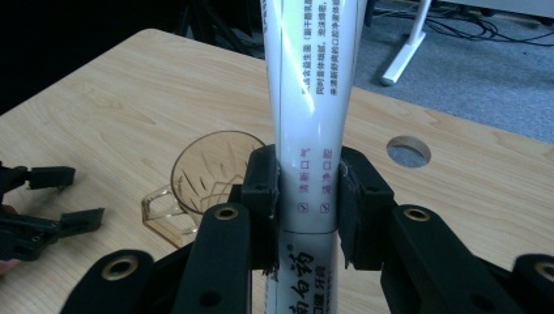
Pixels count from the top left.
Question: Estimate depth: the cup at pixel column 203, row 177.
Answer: around 259 mm

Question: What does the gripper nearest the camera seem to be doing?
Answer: Holding a toothpaste tube

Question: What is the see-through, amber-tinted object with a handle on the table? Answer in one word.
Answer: Mug

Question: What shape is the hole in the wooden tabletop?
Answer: Round

